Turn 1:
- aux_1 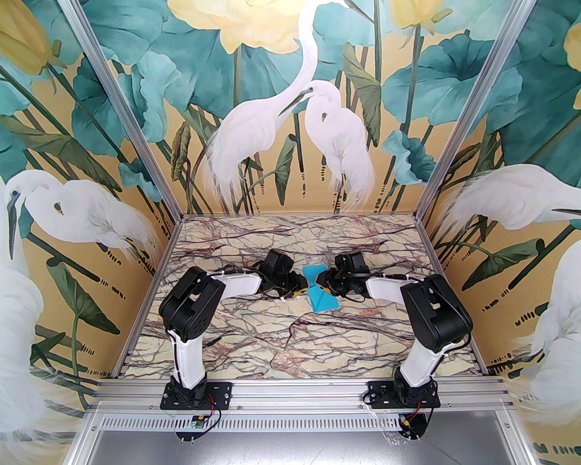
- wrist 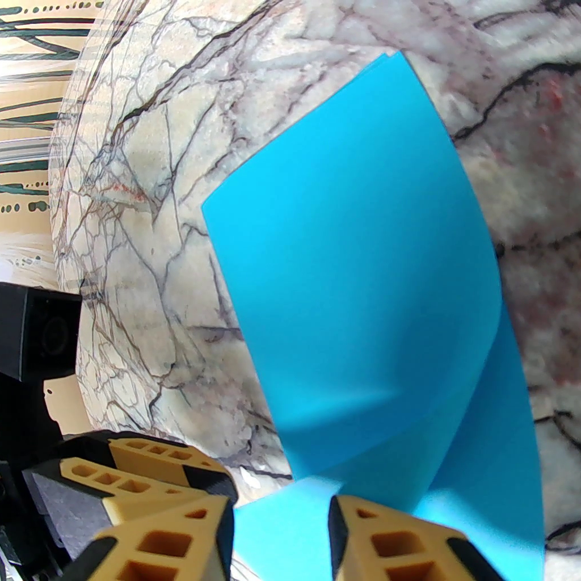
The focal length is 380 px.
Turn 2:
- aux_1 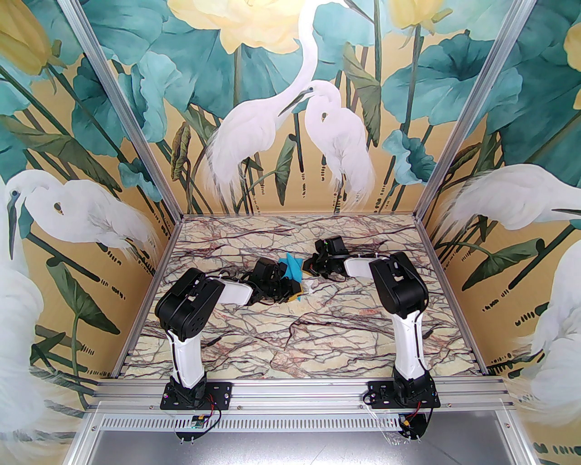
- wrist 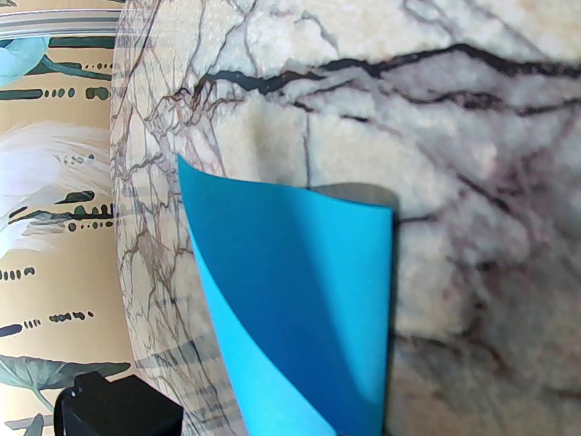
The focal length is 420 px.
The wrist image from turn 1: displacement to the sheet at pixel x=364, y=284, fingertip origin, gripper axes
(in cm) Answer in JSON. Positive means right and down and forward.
{"right_cm": 1.9, "down_cm": -4.0, "forward_cm": 3.5}
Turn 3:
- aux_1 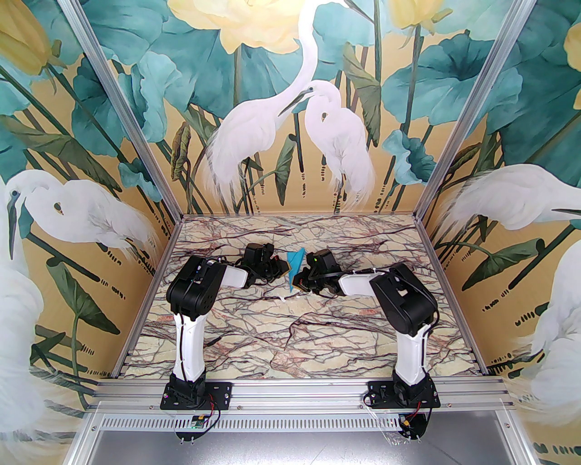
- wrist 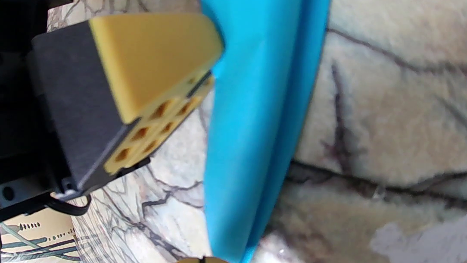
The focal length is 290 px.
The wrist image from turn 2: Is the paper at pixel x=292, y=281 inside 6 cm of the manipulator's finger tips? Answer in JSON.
{"answer": true}
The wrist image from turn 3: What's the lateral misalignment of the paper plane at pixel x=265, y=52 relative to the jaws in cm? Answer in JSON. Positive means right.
{"right_cm": 1.4}
